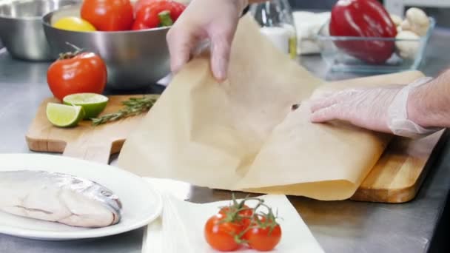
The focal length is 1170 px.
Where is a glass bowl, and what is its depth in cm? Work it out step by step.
Location: (358, 65)
Endpoints: (321, 52), (423, 52)
Apparent size = 423 − 321 = 102 px
Actual size ≈ 16.7 cm
Depth = focal length × actual size / apparent size = 1170 × 16.7 / 102 = 191.6 cm
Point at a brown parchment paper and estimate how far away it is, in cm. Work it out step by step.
Location: (254, 129)
Endpoints: (143, 122), (389, 137)
Apparent size = √((389 − 143)² + (137 − 122)²) = 246 px
Actual size ≈ 32.5 cm
Depth = focal length × actual size / apparent size = 1170 × 32.5 / 246 = 154.6 cm
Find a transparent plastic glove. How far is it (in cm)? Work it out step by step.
Location: (371, 109)
Endpoints: (311, 104), (437, 129)
Apparent size = √((437 − 311)² + (129 − 104)²) = 128 px
Actual size ≈ 16.6 cm
Depth = focal length × actual size / apparent size = 1170 × 16.6 / 128 = 151.7 cm
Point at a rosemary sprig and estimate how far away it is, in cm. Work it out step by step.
Location: (127, 110)
Endpoints: (92, 123), (156, 98)
Apparent size = √((156 − 92)² + (123 − 98)²) = 69 px
Actual size ≈ 10.0 cm
Depth = focal length × actual size / apparent size = 1170 × 10.0 / 69 = 169.6 cm
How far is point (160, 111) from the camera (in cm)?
157.0
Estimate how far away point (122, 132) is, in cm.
163.7
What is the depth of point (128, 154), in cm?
151.3
